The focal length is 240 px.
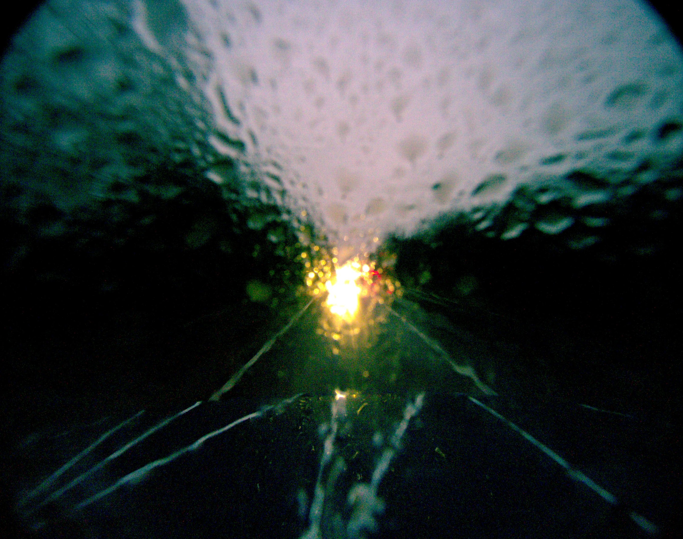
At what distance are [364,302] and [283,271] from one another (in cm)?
2621

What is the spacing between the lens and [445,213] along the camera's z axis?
3426cm

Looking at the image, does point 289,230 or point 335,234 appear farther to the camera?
point 335,234

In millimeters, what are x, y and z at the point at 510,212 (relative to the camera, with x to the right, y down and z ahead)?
(16469, -5883, 23579)

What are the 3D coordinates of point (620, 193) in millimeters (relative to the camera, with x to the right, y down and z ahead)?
(21194, -6030, 18327)

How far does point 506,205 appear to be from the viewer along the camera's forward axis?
2391 cm

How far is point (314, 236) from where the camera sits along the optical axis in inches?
2400

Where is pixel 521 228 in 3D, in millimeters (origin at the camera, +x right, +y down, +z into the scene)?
(15813, -3835, 21253)

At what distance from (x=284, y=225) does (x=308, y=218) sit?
23853 mm

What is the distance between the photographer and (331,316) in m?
8.43

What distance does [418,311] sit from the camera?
29.9 ft

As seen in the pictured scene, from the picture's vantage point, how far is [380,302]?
38.2 feet

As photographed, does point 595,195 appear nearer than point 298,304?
No

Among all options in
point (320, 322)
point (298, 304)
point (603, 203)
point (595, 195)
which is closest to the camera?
point (320, 322)

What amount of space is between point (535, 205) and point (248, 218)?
2736 centimetres

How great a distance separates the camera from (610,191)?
18278mm

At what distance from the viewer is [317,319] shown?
8167mm

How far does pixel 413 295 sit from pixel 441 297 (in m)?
1.62

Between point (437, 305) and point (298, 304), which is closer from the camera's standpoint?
point (437, 305)

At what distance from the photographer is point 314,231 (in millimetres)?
58954

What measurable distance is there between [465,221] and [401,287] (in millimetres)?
12466

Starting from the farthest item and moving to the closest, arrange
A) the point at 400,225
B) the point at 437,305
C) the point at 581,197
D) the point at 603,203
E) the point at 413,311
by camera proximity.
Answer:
1. the point at 400,225
2. the point at 603,203
3. the point at 581,197
4. the point at 437,305
5. the point at 413,311

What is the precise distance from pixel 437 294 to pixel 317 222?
169 ft
